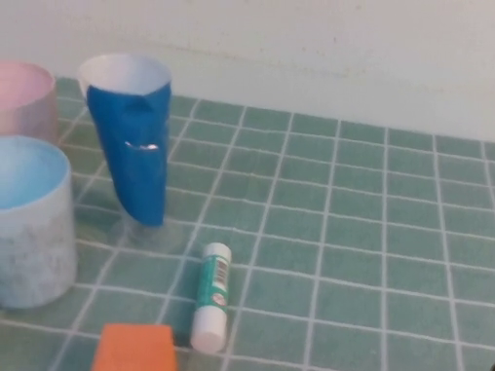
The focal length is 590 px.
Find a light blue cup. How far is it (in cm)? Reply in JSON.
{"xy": [29, 223], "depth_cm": 30.5}
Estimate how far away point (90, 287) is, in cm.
37.2
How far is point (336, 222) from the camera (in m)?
0.450
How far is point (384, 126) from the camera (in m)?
0.569
